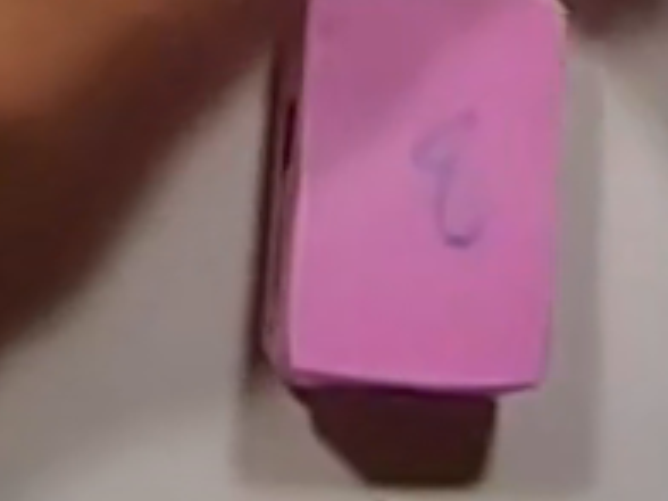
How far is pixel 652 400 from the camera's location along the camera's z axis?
0.363 metres

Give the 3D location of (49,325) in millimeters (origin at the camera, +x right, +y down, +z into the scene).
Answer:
(-52, 14, 352)

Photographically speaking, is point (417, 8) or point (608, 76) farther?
point (608, 76)

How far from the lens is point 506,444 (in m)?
0.362

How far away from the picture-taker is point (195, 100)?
0.351m

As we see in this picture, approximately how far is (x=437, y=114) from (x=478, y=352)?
0.132 feet

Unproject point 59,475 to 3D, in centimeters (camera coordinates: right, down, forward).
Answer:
(-5.0, 4.1, 35.7)

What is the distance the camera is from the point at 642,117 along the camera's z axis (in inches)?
14.16

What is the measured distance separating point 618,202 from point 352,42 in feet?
0.218

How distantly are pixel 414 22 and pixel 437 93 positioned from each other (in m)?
0.013

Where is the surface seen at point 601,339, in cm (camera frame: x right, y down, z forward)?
(4.9, 1.6, 36.2)

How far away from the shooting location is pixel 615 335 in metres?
0.362

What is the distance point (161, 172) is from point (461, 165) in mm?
58

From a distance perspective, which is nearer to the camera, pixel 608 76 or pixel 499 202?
pixel 499 202

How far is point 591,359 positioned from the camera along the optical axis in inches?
14.26

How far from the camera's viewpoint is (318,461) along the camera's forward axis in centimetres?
35.8

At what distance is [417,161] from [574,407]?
6.5 cm

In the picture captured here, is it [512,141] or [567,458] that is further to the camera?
[567,458]

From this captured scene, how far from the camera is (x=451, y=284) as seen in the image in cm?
32.4

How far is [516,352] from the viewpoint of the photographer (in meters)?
0.324
